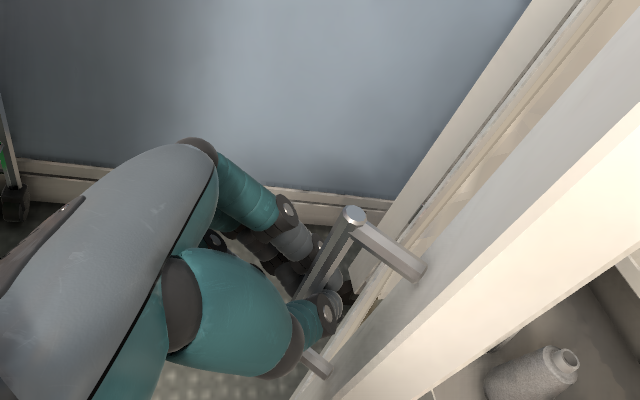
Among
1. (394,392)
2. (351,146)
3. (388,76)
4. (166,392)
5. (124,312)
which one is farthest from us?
(351,146)

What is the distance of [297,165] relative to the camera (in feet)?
2.447

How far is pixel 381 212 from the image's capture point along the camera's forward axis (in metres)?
0.871

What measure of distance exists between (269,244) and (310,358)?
6.6cm

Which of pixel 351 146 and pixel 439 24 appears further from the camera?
pixel 351 146

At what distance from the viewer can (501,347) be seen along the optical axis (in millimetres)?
536

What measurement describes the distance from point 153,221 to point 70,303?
2.8cm

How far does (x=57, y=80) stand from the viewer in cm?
55.4

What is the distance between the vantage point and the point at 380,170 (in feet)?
2.599

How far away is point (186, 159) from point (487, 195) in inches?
3.72

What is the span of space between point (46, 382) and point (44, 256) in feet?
0.090

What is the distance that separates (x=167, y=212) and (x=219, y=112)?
1.841 ft

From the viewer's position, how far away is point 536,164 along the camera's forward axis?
9.9cm

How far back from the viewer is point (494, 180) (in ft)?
0.463

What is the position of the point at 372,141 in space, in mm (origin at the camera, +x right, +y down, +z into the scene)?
(92, -103, 732)

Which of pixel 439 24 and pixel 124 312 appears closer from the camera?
pixel 124 312

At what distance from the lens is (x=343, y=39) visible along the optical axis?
22.74 inches

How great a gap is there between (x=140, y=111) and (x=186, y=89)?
3.11 inches

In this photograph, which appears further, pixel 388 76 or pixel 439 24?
pixel 388 76

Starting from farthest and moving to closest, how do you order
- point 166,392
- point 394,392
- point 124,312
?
point 166,392
point 394,392
point 124,312

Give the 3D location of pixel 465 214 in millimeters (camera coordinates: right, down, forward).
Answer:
(53, 5, 151)

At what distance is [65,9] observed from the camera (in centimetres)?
49.0

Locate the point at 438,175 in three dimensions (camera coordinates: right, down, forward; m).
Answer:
(0.147, -0.030, 0.515)
